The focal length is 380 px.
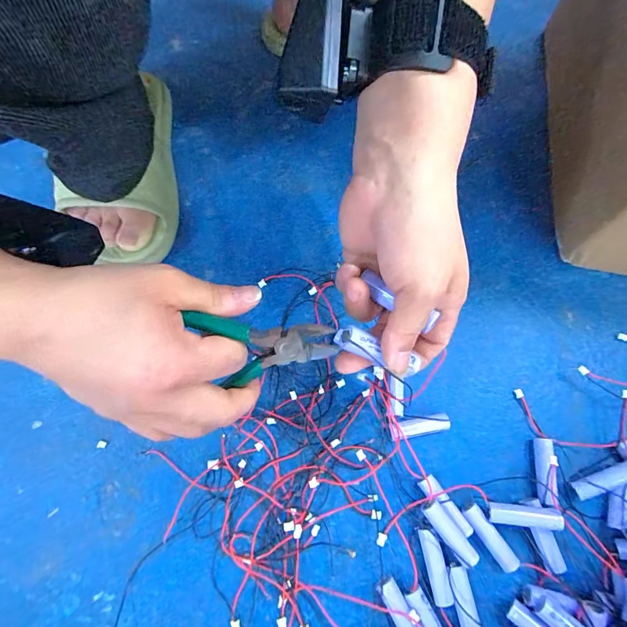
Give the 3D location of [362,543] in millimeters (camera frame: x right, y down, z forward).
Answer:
(38, 177, 293)

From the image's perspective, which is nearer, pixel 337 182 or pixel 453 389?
pixel 453 389

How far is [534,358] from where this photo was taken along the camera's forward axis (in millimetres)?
345

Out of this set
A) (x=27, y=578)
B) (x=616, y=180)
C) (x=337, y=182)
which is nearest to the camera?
(x=27, y=578)

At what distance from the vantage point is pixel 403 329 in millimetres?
194

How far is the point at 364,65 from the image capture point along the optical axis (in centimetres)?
18.9

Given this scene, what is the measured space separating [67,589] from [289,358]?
0.259m

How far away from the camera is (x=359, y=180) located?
200 millimetres

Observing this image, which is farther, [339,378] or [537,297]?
[537,297]

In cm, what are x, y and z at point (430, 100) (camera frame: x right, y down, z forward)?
(5.3, -9.7, 17.4)

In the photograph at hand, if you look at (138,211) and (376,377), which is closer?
(376,377)

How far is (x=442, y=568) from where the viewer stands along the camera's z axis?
28.0 cm

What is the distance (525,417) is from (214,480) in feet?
0.870

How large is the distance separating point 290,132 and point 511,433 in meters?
0.383

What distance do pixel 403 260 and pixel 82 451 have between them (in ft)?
0.994

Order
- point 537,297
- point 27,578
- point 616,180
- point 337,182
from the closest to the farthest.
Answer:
point 27,578, point 616,180, point 537,297, point 337,182

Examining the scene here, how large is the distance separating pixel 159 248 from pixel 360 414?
0.242 m

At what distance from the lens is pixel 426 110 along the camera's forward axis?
0.174 meters

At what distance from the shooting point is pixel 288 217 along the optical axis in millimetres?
395

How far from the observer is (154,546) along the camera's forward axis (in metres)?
0.292

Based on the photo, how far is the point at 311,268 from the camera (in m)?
0.370

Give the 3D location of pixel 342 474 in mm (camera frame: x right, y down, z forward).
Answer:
(23, 130, 306)

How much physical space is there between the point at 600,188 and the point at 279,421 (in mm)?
340
